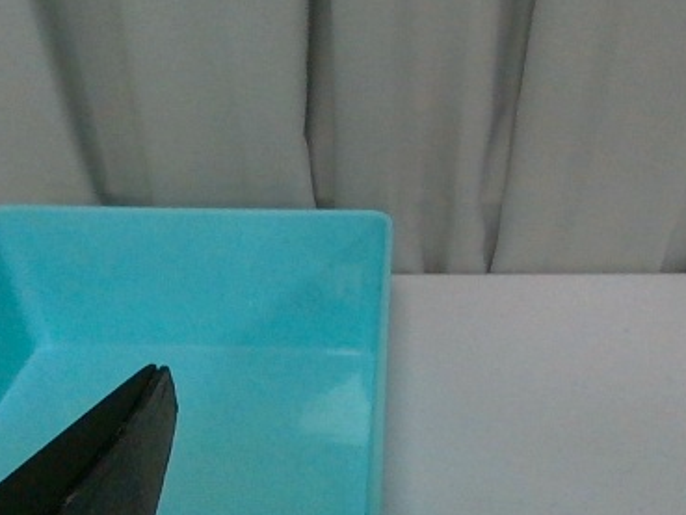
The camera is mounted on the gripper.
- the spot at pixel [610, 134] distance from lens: 456mm
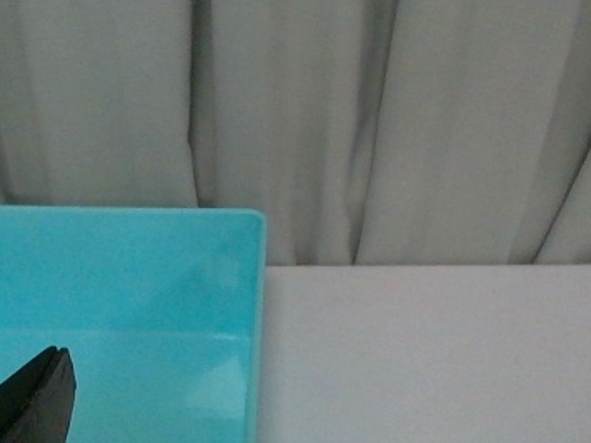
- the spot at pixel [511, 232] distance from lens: 540mm
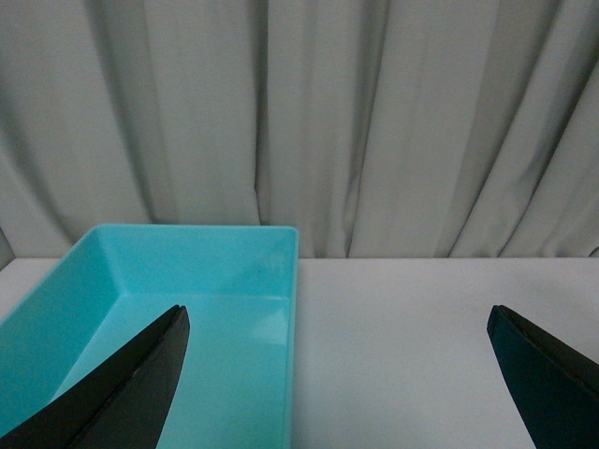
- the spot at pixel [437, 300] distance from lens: 480mm
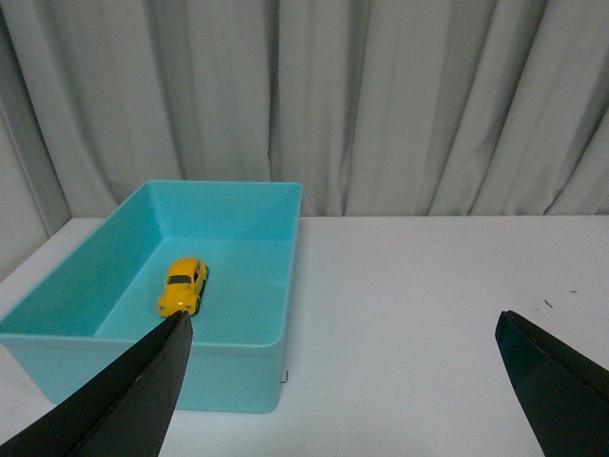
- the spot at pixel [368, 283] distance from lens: 530mm
